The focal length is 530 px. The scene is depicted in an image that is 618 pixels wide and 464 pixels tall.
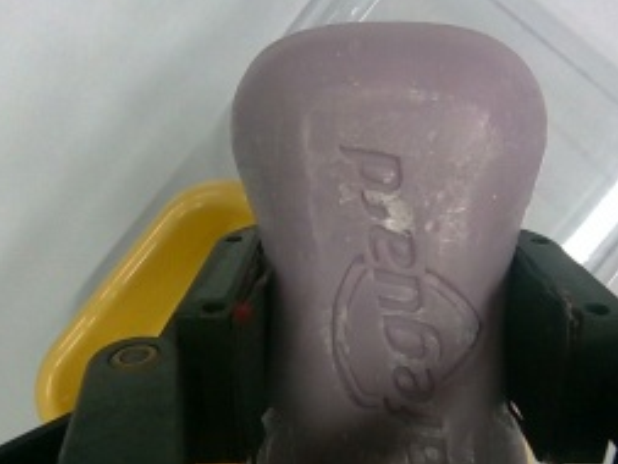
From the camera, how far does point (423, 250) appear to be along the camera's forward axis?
74 millimetres

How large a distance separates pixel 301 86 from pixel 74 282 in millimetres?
141

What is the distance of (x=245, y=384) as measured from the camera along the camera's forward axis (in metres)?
0.073

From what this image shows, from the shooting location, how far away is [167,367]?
2.57 inches

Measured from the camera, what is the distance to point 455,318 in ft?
0.242

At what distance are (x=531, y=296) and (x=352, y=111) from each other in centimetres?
3.7

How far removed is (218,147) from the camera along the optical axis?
0.183m

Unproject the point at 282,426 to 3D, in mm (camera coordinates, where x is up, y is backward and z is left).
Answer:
(-29, -79, 4)

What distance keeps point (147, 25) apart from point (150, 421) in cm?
16.0

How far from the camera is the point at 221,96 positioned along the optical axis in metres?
0.183

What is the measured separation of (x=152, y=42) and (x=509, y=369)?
15.8 cm

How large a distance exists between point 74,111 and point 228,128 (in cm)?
5.3

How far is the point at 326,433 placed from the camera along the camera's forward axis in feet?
0.244

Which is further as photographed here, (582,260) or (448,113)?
(582,260)

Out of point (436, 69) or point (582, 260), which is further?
point (582, 260)

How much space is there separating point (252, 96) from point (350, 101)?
0.016m

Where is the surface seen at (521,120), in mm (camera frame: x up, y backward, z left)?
(16, -75, -30)

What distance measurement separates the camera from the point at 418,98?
0.246 ft

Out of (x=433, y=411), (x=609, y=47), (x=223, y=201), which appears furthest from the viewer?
(x=609, y=47)

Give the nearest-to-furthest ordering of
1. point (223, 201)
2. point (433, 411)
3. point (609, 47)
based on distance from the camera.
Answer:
point (433, 411), point (223, 201), point (609, 47)

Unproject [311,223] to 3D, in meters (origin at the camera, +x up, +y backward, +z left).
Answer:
(0.001, -0.077, 0.000)

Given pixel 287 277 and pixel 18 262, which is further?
pixel 18 262

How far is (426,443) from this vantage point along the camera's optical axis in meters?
0.073
